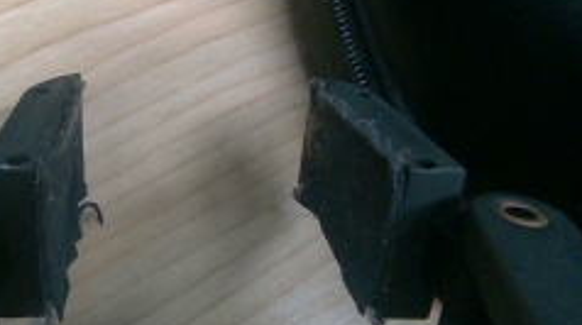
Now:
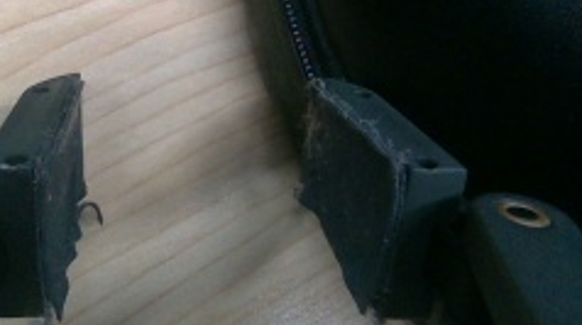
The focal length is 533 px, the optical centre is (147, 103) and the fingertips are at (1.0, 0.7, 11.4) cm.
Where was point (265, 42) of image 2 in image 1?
[316, 51]
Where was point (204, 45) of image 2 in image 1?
[256, 54]
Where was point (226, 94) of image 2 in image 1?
[278, 103]
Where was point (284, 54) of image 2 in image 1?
[338, 65]
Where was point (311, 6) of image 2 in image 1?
[364, 16]
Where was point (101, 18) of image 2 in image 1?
[156, 26]
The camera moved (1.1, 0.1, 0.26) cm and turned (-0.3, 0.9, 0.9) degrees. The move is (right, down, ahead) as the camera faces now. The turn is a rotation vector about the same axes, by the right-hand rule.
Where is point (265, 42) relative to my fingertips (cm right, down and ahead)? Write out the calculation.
In image 1: (316, 51)
Lens distortion: small
Corrected for the turn = (316, 51) rotated by (0.3, -0.9, -0.9) degrees = (306, 46)
Parallax in x = 306 − 265 = 41 px
Pixels from centre = 306 − 147 = 159 px
Depth = (focal length × move right − pixels from centre × move ahead) ÷ parallax = (533 × 1.1 − 159 × 0.26) ÷ 41 = (586.3 − 41.34) ÷ 41 = 544.96 ÷ 41 = 13.3 cm
Right of the camera = (x − centre x) × depth ÷ focal length = (265 − 147) × 13.3 ÷ 533 = 2.9 cm
Down from the camera = (y − centre y) × depth ÷ focal length = (42 − 103) × 13.3 ÷ 533 = -1.5 cm
From the fingertips = (right, down, depth) − fingertips = (2.9, -1.5, 13.3) − (1.0, 0.7, 11.4) = (1.9, -2.2, 1.9) cm
If I closed now, would that point be between the fingertips? no
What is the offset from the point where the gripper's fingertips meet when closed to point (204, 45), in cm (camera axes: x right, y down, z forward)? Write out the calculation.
In image 1: (256, 54)
Lens distortion: small
Corrected for the turn = (256, 54) rotated by (0.3, -0.9, -0.9) degrees = (247, 50)
Parallax in x = 247 − 204 = 43 px
Pixels from centre = 247 − 147 = 100 px
Depth = (focal length × move right − pixels from centre × move ahead) ÷ parallax = (533 × 1.1 − 100 × 0.26) ÷ 43 = (586.3 − 26) ÷ 43 = 560.3 ÷ 43 = 13.0 cm
Right of the camera = (x − centre x) × depth ÷ focal length = (204 − 147) × 13.0 ÷ 533 = 1.4 cm
Down from the camera = (y − centre y) × depth ÷ focal length = (45 − 103) × 13.0 ÷ 533 = -1.4 cm
From the fingertips = (right, down, depth) − fingertips = (1.4, -1.4, 13.0) − (1.0, 0.7, 11.4) = (0.4, -2.1, 1.6) cm
If I closed now, would that point be between the fingertips? no
